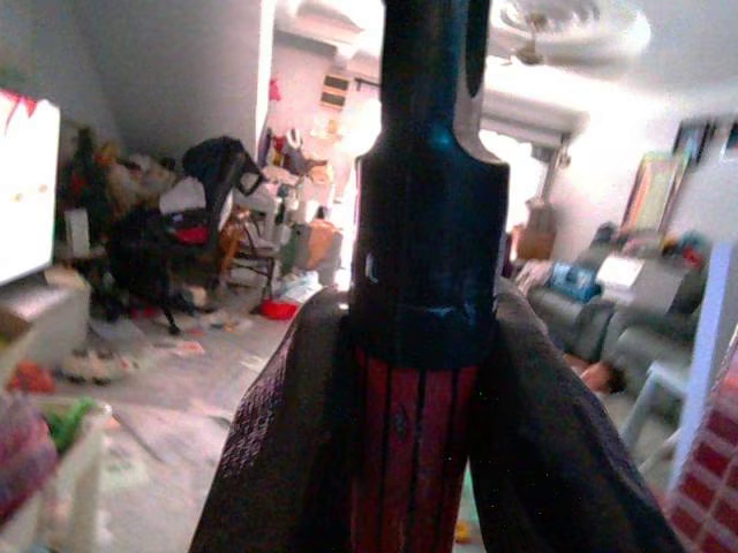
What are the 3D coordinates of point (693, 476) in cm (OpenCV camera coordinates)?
(43.8, 27.7, 64.2)

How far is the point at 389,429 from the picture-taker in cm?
7.2

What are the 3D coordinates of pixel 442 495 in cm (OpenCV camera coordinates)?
(1.1, 3.6, 7.6)

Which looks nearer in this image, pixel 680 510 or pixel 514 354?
pixel 514 354

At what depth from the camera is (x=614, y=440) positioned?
61 mm

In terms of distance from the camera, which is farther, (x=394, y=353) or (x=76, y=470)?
(x=76, y=470)

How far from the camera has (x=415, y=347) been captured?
0.217ft

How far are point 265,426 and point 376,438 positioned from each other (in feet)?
0.06

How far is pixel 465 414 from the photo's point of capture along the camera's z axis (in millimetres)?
71

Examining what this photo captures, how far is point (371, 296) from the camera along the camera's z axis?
6.7 centimetres

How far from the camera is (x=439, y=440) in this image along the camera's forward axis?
0.07 meters

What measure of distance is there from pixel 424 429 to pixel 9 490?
33.41 inches

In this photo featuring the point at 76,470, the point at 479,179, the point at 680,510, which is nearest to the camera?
the point at 479,179

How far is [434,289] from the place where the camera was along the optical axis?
0.209ft

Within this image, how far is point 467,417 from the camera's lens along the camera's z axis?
0.07 m

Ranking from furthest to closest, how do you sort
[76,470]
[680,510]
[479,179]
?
[76,470] → [680,510] → [479,179]

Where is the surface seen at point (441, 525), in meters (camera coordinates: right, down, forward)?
(0.011, 0.042, 0.078)

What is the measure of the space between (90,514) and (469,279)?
121.3cm

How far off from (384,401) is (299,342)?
0.052ft

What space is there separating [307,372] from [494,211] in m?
0.03

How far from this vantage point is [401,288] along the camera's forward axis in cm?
6.5

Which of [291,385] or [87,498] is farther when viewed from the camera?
[87,498]
